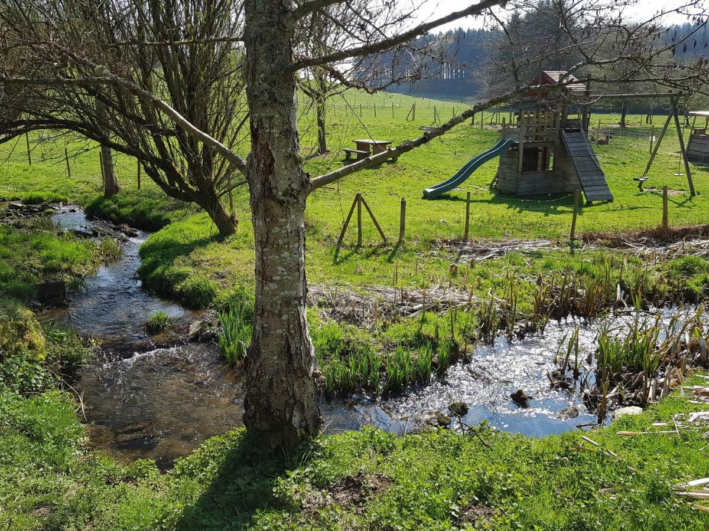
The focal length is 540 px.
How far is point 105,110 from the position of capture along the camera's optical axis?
11742mm

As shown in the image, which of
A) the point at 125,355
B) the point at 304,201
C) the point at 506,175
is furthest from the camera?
the point at 506,175

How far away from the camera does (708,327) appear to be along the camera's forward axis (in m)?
9.26

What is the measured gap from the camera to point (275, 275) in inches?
212

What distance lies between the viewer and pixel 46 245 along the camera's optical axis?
13219 millimetres

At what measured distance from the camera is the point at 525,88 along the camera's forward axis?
15.4 feet

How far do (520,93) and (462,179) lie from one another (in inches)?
660

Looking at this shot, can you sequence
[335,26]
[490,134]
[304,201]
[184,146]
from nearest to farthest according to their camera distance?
[304,201] → [335,26] → [184,146] → [490,134]

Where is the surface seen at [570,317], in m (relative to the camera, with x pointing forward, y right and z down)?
(10.59, 4.24, 1.03)

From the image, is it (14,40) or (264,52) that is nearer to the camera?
(264,52)

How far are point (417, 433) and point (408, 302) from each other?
157 inches

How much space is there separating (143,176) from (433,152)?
14.7 metres

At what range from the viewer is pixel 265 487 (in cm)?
512

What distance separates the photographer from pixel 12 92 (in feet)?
25.6

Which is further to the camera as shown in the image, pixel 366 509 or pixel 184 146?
pixel 184 146

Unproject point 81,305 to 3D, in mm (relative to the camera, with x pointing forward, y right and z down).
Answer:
(11023, -5579, 828)

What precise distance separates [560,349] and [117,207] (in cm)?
1491

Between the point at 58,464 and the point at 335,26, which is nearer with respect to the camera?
the point at 58,464

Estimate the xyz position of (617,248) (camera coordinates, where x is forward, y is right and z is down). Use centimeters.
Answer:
(1343, 656, -43)

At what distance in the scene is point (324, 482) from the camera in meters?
5.26

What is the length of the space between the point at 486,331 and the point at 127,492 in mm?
6525

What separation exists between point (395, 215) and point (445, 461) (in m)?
12.2

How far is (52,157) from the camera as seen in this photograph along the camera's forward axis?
42.4 ft
